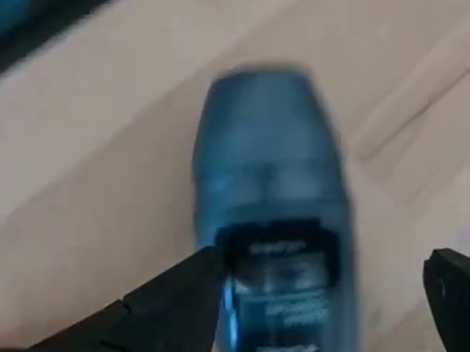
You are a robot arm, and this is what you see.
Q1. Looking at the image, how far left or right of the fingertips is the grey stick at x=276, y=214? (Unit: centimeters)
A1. 1.2 cm left, roughly.

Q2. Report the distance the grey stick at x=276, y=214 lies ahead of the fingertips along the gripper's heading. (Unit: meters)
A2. Something like 0.005 m.

